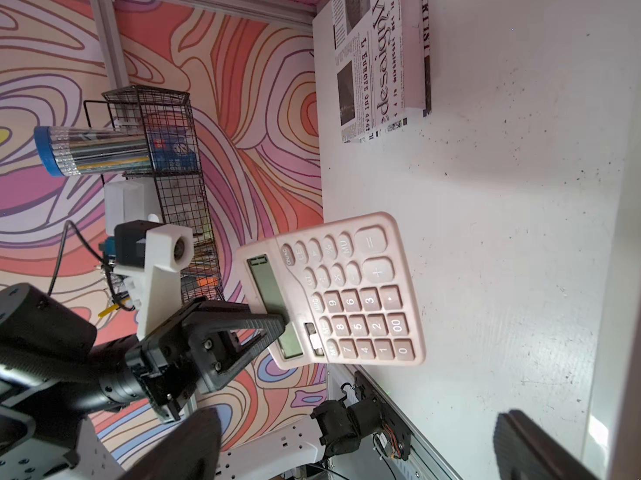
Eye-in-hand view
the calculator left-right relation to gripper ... Left
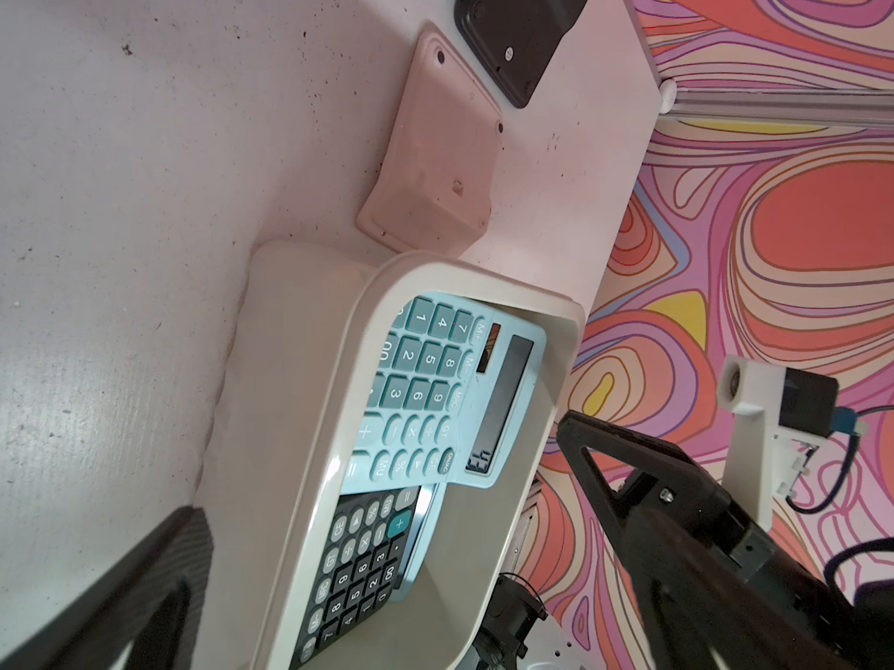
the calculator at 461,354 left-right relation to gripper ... Right
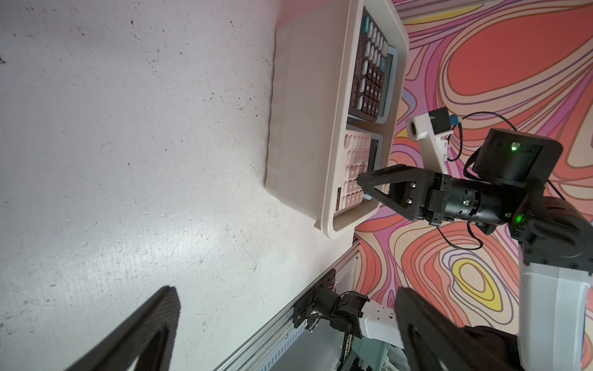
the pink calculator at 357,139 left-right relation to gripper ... Right
